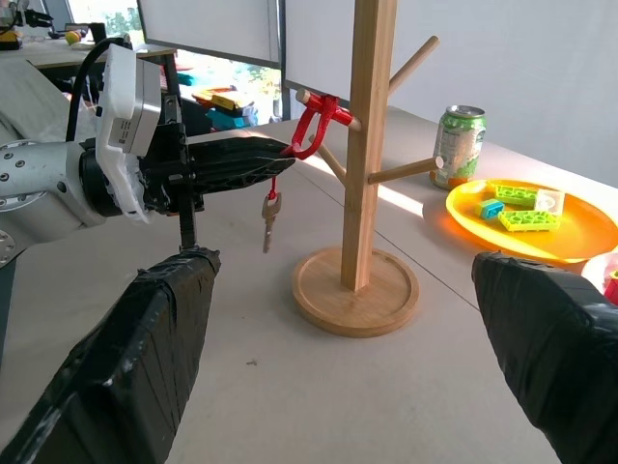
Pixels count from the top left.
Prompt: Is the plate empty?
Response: No, there are several toy bricks on it.

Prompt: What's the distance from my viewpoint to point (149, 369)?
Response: It's roughly 6.2 cm from the lens.

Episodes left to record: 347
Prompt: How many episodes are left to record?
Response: 347 episodes

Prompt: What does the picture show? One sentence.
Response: A robot arm holds a red strap with a key at a peg of a wooden stand on a table, with a drink can and a plate of toy bricks nearby.

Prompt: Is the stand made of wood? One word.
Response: Yes

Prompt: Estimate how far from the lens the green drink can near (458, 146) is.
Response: Close to 53.6 cm.

